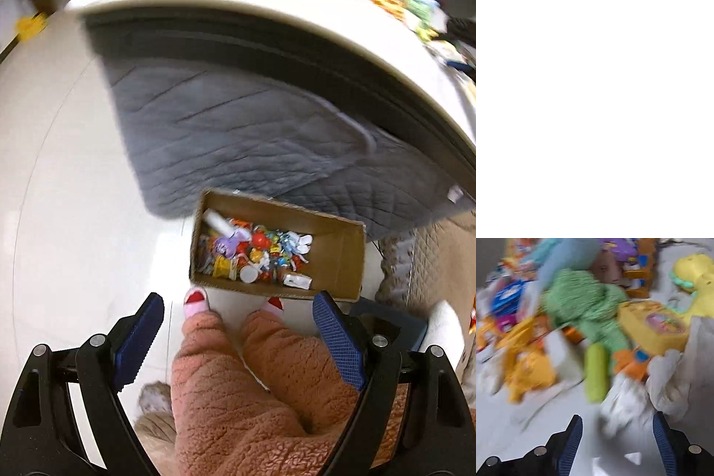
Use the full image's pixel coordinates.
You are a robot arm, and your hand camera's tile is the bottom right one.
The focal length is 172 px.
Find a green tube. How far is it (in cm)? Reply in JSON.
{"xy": [595, 374], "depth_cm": 14.3}
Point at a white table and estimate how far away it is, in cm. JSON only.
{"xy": [503, 433], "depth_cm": 17.0}
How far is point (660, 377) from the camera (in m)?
0.117
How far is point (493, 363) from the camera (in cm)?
19.0
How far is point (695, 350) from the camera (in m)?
0.112
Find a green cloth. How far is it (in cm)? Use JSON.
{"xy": [587, 308], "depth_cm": 13.6}
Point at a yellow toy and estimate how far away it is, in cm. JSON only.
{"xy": [704, 293], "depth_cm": 12.1}
